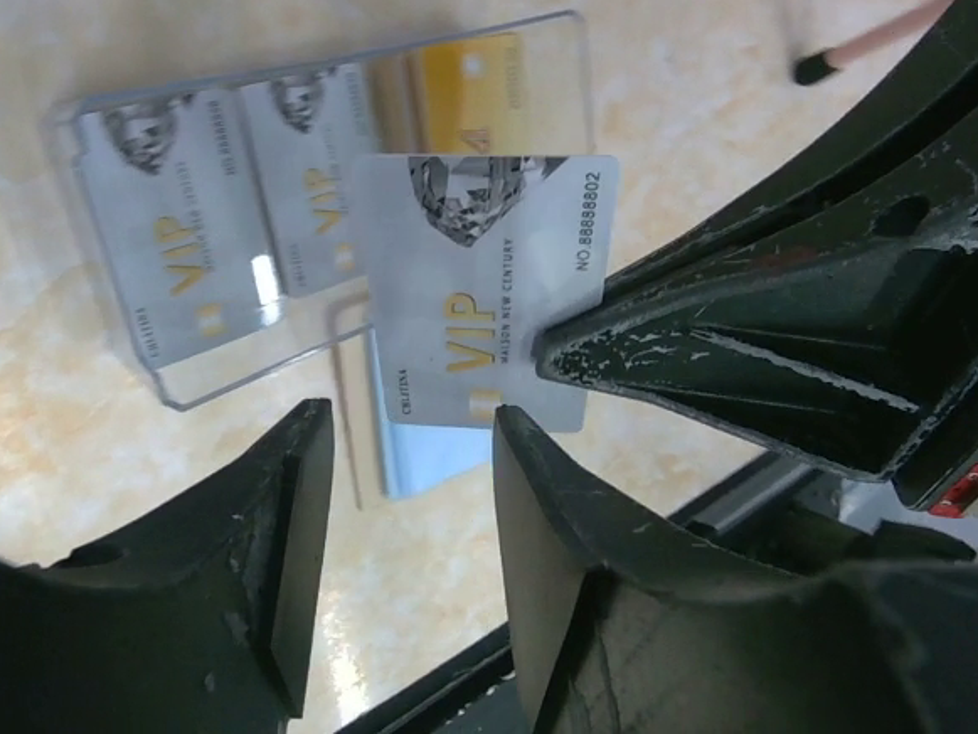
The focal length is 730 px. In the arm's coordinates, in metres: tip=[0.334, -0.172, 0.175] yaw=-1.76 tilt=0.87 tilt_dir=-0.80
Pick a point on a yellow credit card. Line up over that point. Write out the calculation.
Yellow credit card: at (467, 73)
Going straight down, the gripper lands at: (199, 326)
Error right in the picture ~ 0.112 m
Error up in the picture ~ 0.093 m
Picture right, in the arm's axes = (cos(yaw), sin(yaw)) = (cos(-1.76), sin(-1.76)) = (-0.188, -0.982)
Picture up, in the arm's axes = (-sin(yaw), cos(yaw)) = (0.982, -0.188)
Move = error right * picture right + error up * picture up = 0.112 * (-0.188, -0.982) + 0.093 * (0.982, -0.188) = (0.070, -0.127) m
Target = tip + move = (0.334, -0.172) + (0.070, -0.127) = (0.404, -0.299) m
Length of the move = sqrt(0.070**2 + (-0.127)**2) = 0.145 m
Lined up before moving (within 0.02 m)? 0.145 >= 0.02, so no
